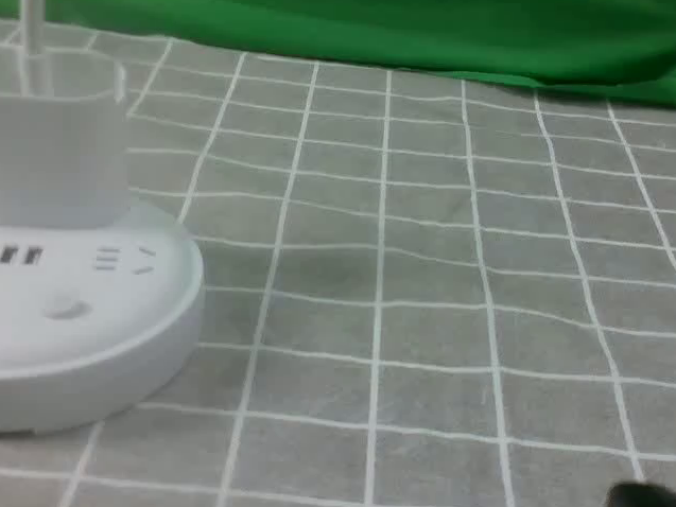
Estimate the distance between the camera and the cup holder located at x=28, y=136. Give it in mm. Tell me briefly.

Roughly 367 mm from the viewpoint.

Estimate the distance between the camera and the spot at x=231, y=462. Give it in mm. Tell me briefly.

Roughly 332 mm from the viewpoint.

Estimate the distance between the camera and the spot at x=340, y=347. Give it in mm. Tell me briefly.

Roughly 392 mm from the viewpoint.

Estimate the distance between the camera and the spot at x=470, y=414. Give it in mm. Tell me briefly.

Roughly 366 mm from the viewpoint.

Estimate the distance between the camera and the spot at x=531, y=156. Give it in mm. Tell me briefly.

Roughly 565 mm from the viewpoint.

